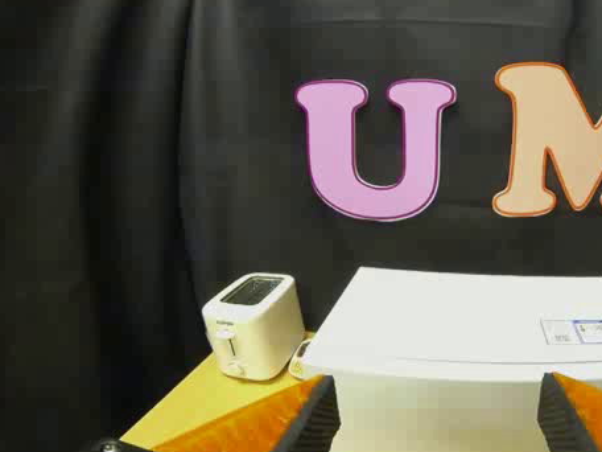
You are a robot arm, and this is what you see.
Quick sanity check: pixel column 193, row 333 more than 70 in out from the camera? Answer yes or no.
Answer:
No
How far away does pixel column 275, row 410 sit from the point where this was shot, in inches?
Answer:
Maybe 5.0 in.
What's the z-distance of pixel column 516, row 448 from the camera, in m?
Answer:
Roughly 0.361 m from the viewpoint.
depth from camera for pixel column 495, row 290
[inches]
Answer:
Estimated at 20.2 in.
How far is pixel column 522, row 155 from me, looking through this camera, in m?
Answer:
Pixel column 522, row 155 sits about 0.613 m away.
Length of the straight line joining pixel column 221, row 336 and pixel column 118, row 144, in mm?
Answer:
Roughly 458 mm.
